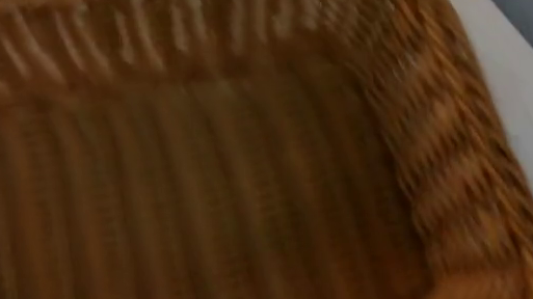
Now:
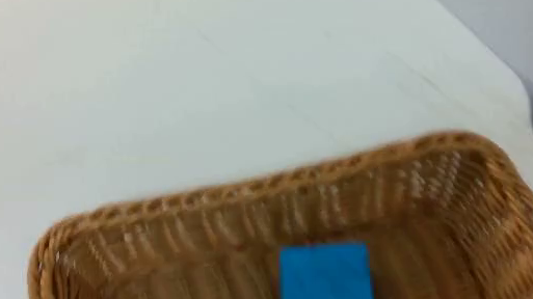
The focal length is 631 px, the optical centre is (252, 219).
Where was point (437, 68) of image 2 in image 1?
out of view
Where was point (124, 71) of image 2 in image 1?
out of view
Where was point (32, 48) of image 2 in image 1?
out of view
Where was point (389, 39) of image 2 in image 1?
out of view
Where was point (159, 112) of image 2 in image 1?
out of view
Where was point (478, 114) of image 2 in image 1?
out of view
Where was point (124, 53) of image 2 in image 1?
out of view
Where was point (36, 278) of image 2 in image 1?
out of view
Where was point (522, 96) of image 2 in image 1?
out of view
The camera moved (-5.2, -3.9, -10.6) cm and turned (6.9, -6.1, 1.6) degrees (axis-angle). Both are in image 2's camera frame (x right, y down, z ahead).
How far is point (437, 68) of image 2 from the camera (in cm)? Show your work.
In image 1: out of view, so can't triangulate
Depth ≈ 48.5 cm
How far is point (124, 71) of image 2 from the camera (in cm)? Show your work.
In image 1: out of view, so can't triangulate
Depth ≈ 48.4 cm
